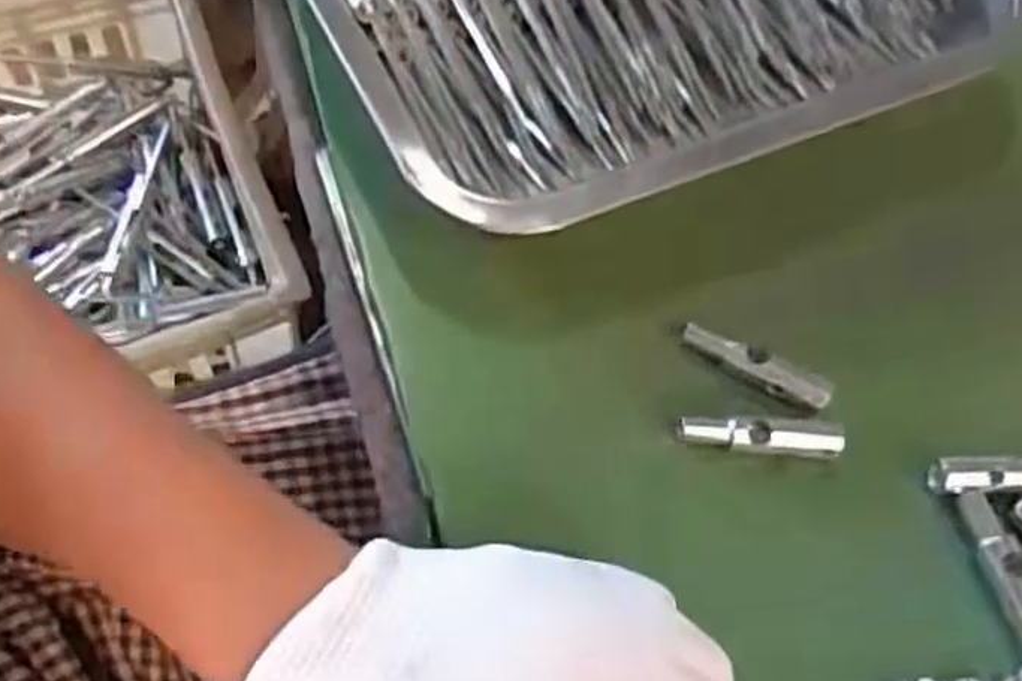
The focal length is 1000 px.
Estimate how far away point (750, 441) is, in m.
0.317
